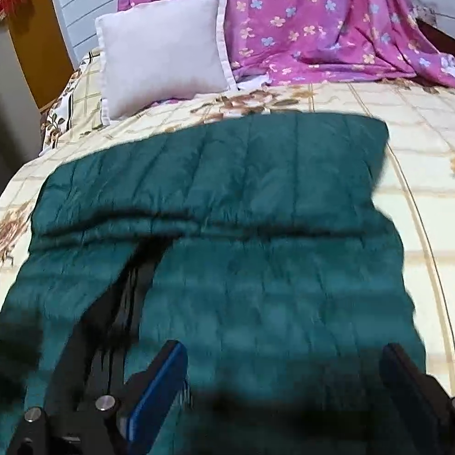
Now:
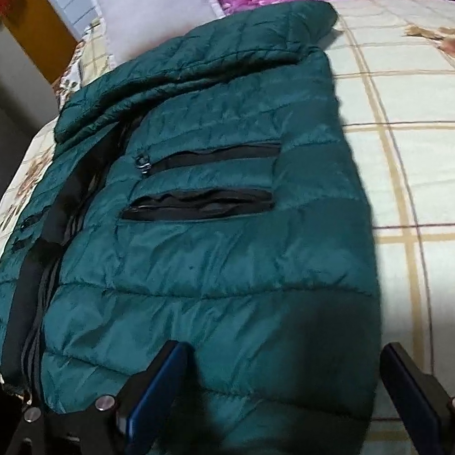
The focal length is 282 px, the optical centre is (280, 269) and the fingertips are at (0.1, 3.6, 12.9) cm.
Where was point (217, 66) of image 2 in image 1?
[264, 224]
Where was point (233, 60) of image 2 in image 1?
[287, 223]
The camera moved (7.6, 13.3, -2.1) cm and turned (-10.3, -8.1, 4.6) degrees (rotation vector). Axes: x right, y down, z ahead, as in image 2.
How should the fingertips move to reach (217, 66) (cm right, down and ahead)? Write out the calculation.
In image 1: (264, 224)
Lens distortion: too large to triangulate
Depth ≈ 22.6 cm
Right of the camera ≈ -6.3 cm
Down from the camera ≈ -20.4 cm
Offset = (right, down, depth) - fingertips = (-6.3, -20.4, 22.6) - (0.1, 3.6, 12.9) = (-6.4, -24.0, 9.7) cm
Would the fingertips close on that exact spot? no
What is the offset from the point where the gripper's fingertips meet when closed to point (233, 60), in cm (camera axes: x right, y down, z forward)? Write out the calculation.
In image 1: (287, 223)
Lens distortion: too large to triangulate
Depth ≈ 22.0 cm
Right of the camera ≈ -4.7 cm
Down from the camera ≈ -20.6 cm
Offset = (right, down, depth) - fingertips = (-4.7, -20.6, 22.0) - (0.1, 3.6, 12.9) = (-4.8, -24.2, 9.1) cm
Would the fingertips close on that exact spot? no
